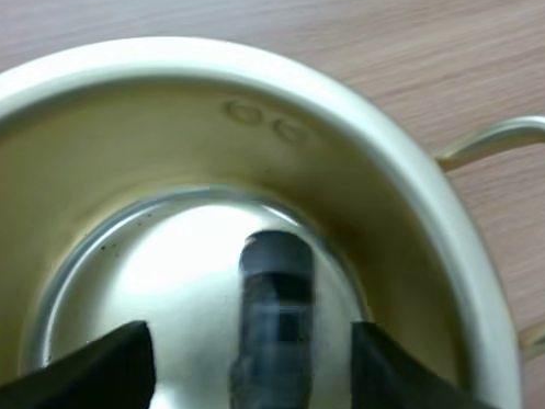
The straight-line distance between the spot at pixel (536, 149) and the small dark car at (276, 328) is 136 mm.
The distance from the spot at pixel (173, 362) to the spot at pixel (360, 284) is 74 mm.
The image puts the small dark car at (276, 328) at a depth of 141 mm.
